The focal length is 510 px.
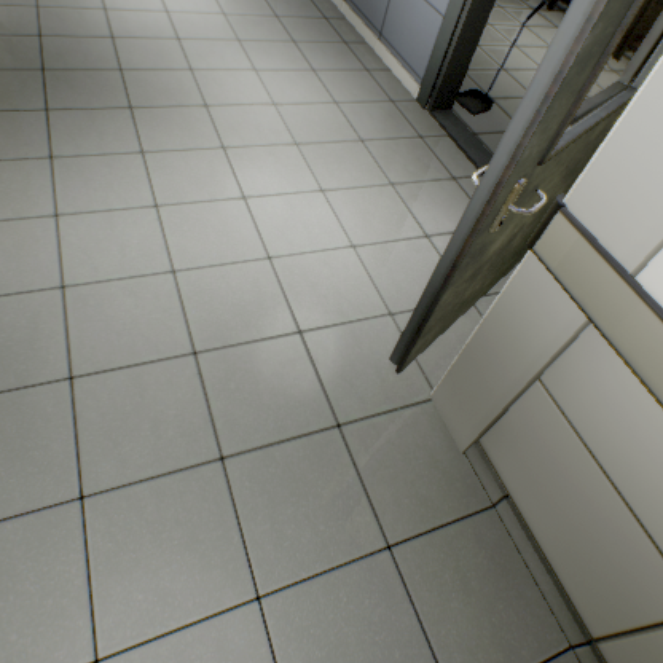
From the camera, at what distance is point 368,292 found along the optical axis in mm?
2697

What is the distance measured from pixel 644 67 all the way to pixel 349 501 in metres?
2.18

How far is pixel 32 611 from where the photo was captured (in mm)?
1626

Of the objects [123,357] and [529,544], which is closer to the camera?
[529,544]

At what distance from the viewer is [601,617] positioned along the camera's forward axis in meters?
1.75

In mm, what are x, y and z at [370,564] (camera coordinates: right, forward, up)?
(138, 1910, -830)

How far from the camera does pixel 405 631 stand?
181 cm

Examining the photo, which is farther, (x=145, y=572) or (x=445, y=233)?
(x=445, y=233)

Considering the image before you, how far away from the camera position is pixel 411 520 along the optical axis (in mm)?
2035

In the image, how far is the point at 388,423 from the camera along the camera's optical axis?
7.42ft

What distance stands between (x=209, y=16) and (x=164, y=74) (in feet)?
3.74

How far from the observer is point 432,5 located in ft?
12.1

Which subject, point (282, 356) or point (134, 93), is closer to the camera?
point (282, 356)

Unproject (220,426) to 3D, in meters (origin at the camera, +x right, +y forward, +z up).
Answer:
(-0.45, 2.10, -0.38)

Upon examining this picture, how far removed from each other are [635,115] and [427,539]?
1571 mm

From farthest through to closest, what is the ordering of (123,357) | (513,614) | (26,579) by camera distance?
(123,357) → (513,614) → (26,579)

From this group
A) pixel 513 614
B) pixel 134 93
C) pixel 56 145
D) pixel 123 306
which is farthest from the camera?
pixel 134 93

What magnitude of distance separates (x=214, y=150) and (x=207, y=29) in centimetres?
174

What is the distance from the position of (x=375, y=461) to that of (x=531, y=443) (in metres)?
0.61

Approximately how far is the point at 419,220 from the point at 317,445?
1.65m

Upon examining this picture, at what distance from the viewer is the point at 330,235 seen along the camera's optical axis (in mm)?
2904

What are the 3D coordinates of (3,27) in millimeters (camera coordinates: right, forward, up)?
(-2414, 3539, 2239)

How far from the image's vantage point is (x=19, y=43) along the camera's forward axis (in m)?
3.46
